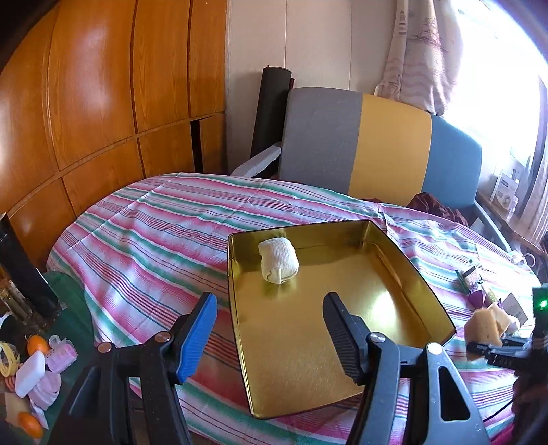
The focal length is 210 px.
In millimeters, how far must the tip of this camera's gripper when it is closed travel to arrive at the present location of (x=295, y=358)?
151

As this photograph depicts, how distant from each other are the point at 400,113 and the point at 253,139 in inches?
32.35

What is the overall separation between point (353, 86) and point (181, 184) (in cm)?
108.5

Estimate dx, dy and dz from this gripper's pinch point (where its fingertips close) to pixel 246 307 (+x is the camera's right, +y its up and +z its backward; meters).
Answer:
(-0.032, -0.063, -0.155)

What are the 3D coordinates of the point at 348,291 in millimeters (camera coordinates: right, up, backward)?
(126, -83, -309)

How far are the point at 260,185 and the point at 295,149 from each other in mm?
534

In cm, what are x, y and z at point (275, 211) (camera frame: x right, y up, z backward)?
(1.5, 6.3, -48.9)

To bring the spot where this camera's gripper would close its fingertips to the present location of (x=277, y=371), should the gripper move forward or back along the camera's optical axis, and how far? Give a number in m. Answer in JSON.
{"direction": "forward", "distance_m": 0.082}

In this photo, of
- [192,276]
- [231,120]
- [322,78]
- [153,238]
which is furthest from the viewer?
[231,120]

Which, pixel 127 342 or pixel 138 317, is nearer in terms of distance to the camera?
pixel 127 342

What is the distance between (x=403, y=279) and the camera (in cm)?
29.7

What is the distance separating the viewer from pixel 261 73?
1041mm

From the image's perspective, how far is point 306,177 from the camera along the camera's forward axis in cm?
103.3

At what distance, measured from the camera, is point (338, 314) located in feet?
0.294

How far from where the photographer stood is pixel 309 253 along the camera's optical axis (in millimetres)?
376

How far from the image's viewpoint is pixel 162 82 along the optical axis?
2.227ft

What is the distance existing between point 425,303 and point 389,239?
0.132 metres

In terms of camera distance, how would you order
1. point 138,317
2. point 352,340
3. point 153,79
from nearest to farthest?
point 352,340 → point 138,317 → point 153,79

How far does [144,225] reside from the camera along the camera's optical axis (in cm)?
44.1

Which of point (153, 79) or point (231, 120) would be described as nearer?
point (153, 79)

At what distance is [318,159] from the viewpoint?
969 mm

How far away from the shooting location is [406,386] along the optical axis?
178 millimetres

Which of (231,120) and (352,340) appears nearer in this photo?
(352,340)

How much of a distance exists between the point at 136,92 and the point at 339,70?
3.499 feet

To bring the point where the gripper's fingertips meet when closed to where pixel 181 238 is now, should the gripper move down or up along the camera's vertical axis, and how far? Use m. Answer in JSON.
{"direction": "up", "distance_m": 0.036}

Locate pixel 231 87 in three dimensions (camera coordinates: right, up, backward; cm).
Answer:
(-25.6, 102.5, -113.8)

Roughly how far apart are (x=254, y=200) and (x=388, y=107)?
0.844m
